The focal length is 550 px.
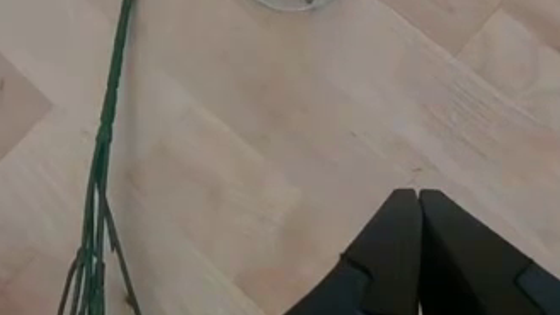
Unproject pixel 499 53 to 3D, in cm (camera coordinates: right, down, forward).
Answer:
(10.2, -4.8, 24.2)

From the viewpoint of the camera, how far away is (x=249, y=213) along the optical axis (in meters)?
0.247

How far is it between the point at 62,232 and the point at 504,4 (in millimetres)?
226

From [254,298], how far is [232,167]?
0.057 m

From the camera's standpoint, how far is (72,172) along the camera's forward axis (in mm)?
266

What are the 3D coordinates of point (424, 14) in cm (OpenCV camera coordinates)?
(6.9, -6.8, 25.3)

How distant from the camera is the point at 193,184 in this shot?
255 millimetres

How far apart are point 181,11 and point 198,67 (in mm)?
32

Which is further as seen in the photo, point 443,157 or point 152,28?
point 152,28

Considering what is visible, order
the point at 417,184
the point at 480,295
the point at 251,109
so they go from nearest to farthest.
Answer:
the point at 480,295 → the point at 417,184 → the point at 251,109

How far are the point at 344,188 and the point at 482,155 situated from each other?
0.063 m

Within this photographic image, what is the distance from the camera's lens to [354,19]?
0.259 m

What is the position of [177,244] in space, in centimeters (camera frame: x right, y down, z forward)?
(-4.3, 3.7, 25.0)

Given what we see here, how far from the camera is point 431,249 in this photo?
8.2 centimetres

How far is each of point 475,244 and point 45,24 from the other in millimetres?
265

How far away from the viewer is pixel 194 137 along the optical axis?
26.0 cm

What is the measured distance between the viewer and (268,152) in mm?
252

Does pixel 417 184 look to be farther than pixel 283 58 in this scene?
No

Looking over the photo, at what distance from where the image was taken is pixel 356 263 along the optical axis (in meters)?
0.073

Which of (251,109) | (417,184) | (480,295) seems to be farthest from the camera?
(251,109)

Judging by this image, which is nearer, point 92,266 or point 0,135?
point 92,266

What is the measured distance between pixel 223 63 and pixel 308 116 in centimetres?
4.9

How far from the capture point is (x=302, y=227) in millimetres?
242
